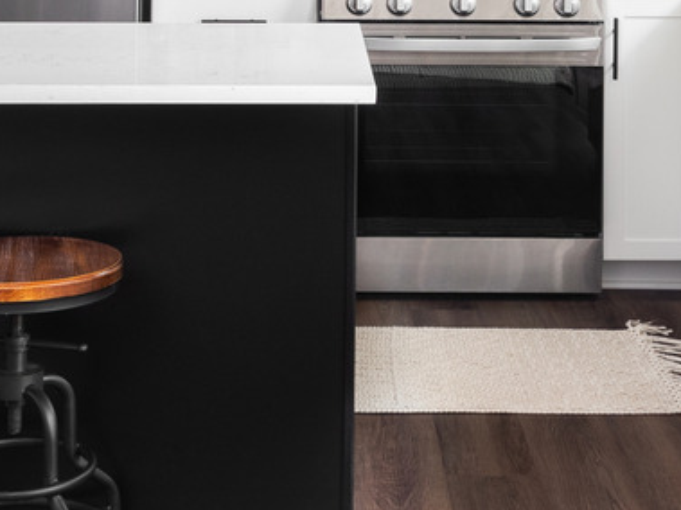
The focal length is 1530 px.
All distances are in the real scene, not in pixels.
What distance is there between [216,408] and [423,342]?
1.58m

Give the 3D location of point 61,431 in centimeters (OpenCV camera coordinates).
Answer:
(-47, 30, 263)

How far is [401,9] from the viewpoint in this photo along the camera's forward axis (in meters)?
4.40

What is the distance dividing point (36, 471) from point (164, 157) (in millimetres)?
594

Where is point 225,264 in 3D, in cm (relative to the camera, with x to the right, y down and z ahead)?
(-19, 2, 258)

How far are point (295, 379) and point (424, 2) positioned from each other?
6.75 ft

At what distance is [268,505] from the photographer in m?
2.65

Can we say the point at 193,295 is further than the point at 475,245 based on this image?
No

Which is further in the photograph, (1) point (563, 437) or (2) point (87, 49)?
(1) point (563, 437)

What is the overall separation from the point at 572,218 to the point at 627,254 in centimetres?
24

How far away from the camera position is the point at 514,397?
3.62 metres

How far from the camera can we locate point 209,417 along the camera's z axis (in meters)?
2.63

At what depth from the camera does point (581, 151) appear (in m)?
4.49

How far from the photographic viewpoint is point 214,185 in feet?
8.36

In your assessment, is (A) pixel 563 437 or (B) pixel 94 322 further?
(A) pixel 563 437

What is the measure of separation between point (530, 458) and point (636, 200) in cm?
163

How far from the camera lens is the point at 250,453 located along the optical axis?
264 cm

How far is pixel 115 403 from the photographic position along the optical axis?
2.62 metres

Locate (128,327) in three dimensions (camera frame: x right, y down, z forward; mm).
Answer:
(-356, 123, 2597)

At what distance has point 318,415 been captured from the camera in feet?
8.60

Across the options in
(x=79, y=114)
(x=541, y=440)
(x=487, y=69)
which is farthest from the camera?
(x=487, y=69)

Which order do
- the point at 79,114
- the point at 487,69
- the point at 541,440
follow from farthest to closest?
the point at 487,69 > the point at 541,440 > the point at 79,114

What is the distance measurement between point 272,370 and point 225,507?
0.26 m
